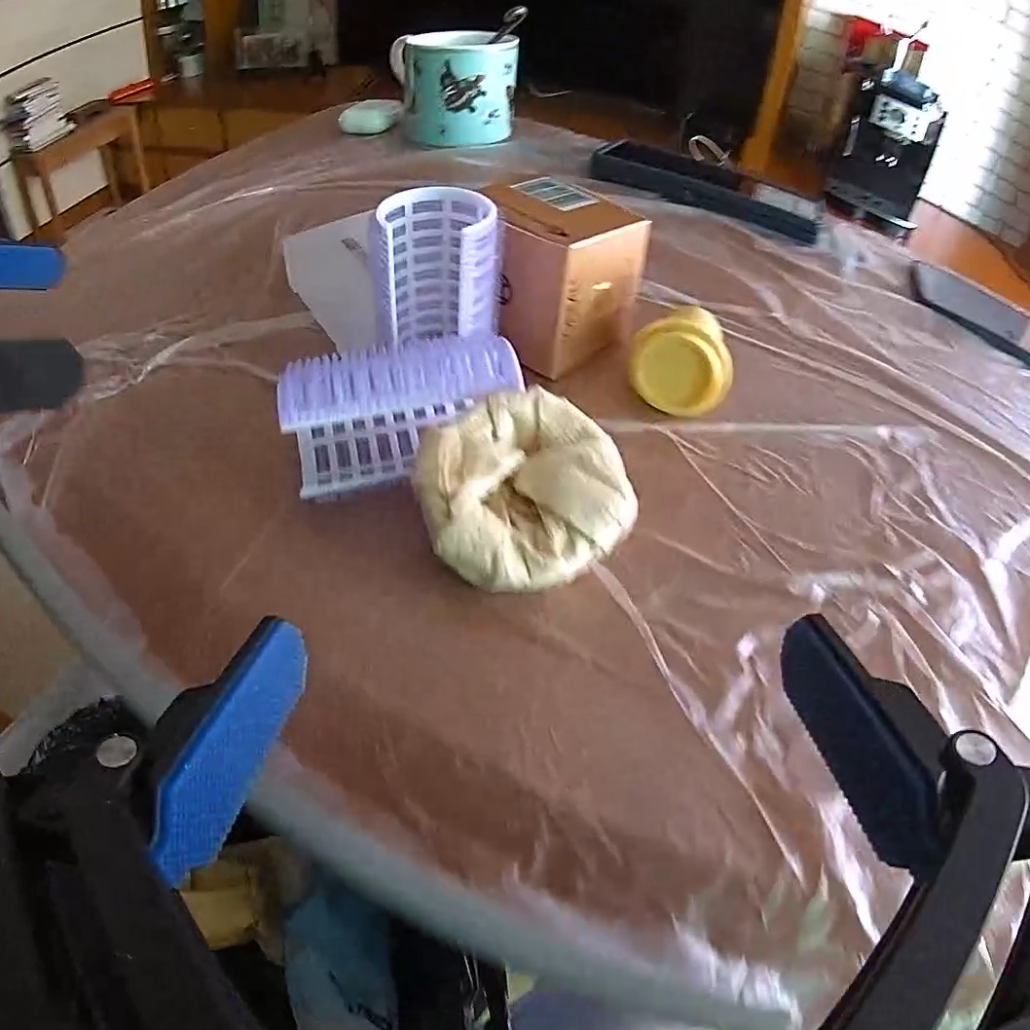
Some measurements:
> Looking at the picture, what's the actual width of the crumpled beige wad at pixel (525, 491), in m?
0.055 m
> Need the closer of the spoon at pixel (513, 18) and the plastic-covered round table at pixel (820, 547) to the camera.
the plastic-covered round table
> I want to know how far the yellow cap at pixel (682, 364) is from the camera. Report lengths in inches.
8.1 in
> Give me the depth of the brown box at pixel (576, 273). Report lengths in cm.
19.8 cm
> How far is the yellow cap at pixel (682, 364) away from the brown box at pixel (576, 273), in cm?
4.9 cm
